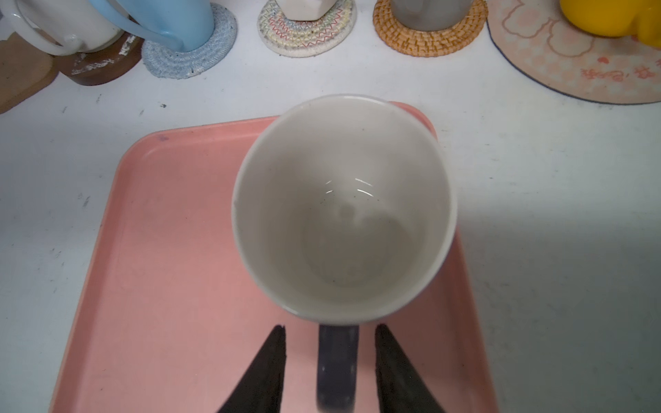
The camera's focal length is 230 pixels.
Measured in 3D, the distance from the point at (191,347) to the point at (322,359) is 127 mm.
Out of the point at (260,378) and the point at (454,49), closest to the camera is the point at (260,378).
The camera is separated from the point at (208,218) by 189 mm.
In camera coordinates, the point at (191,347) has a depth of 160 mm.
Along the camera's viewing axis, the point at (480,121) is 192 mm out.
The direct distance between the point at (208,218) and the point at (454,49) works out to 258 mm.
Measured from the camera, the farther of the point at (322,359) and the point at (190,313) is the point at (190,313).
